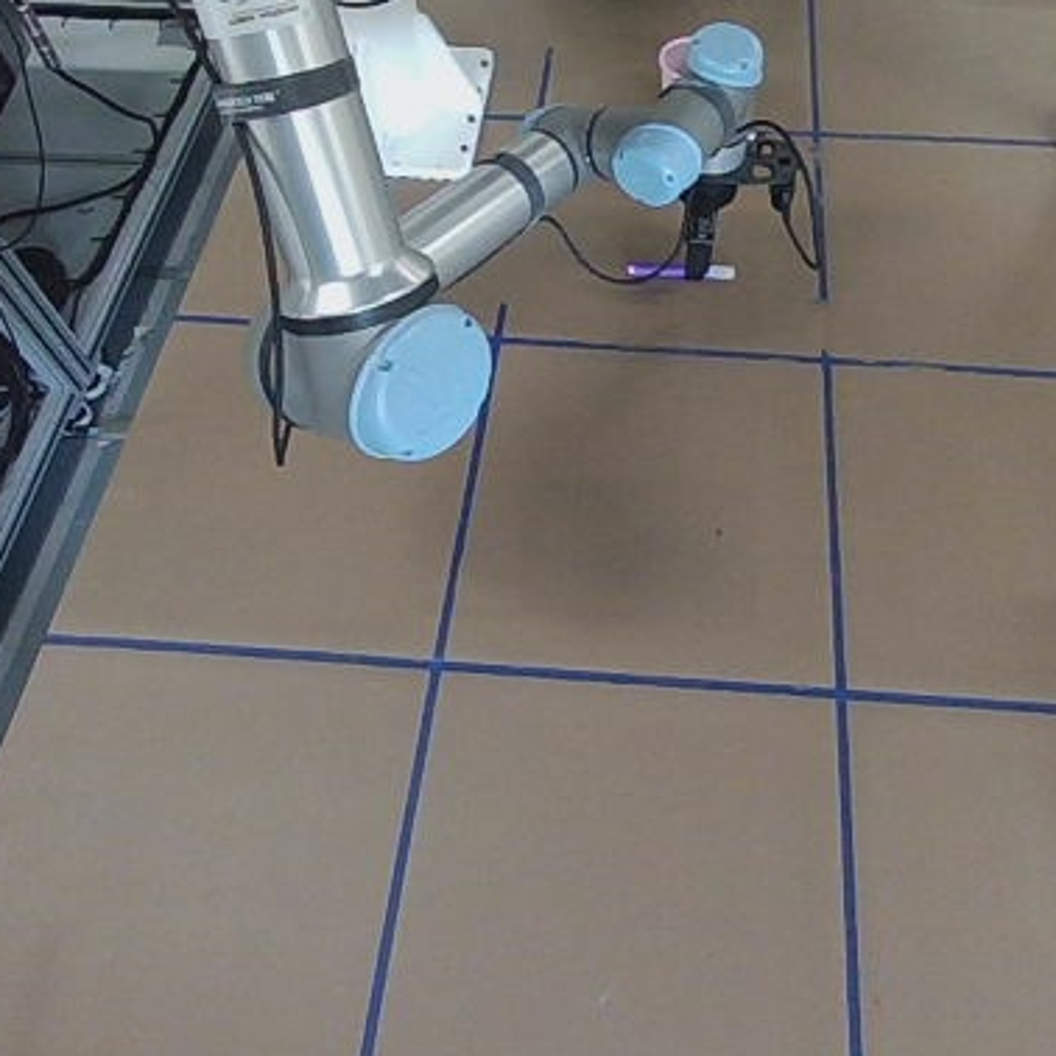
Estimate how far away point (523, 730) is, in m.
0.988
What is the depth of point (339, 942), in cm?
88.7
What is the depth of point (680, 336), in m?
1.262
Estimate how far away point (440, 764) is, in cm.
97.2
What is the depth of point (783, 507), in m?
1.127
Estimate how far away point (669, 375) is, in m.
1.226
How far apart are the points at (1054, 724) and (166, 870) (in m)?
0.830
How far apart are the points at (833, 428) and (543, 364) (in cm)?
34.9
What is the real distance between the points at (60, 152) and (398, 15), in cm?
159.4
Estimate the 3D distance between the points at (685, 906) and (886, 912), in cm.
17.5
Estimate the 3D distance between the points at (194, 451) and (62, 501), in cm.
113.6
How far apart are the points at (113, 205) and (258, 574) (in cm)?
165.0
